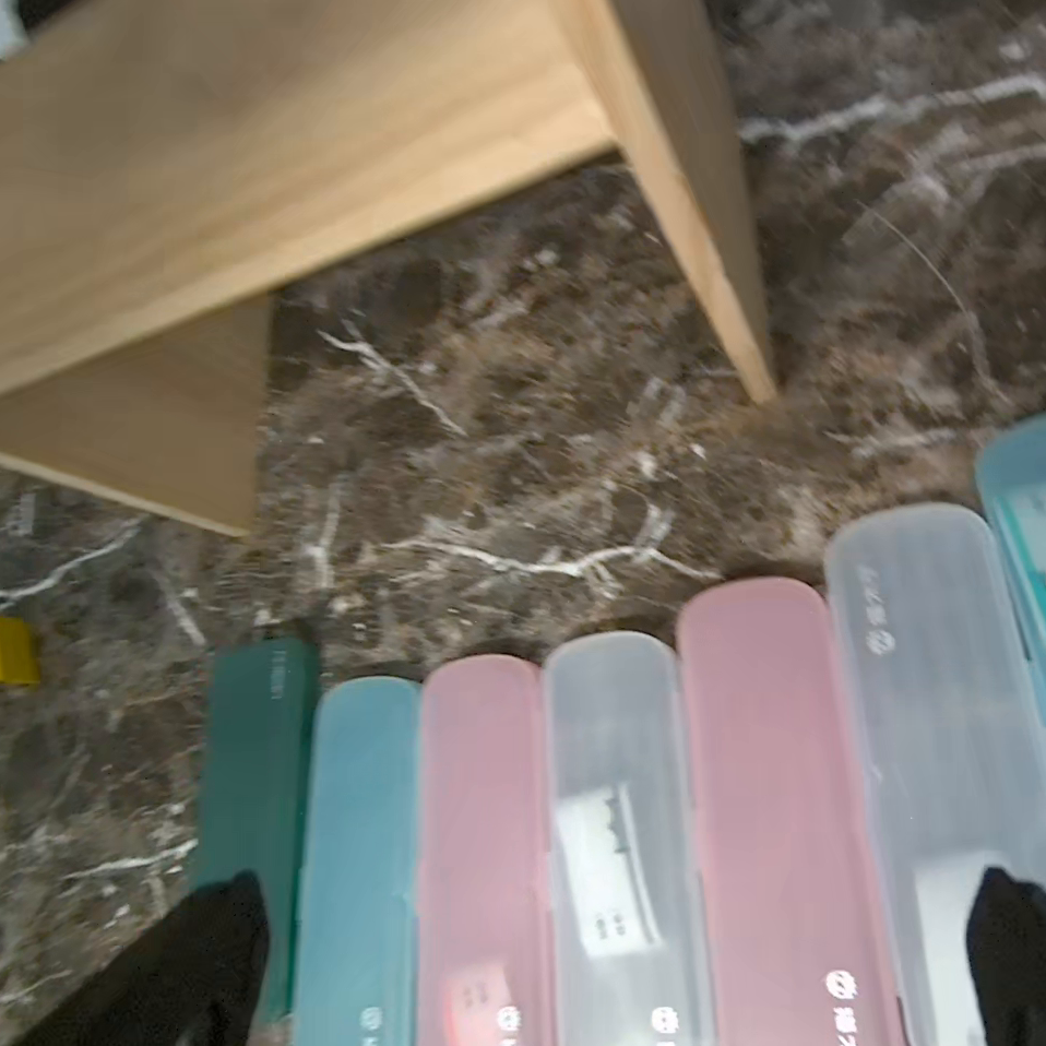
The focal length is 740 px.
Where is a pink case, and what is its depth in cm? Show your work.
Location: (803, 972)
Opposite edges: (701, 868), (867, 848)
Apparent size = √((867 - 701)² + (868 - 848)²) = 167 px
True size ≈ 7.4 cm
Distance from the camera = focal length · true size / apparent size = 740 · 7.4 / 167 = 32.8 cm
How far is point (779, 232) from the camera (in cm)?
43.0
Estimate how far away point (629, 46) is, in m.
0.208
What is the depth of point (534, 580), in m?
0.436
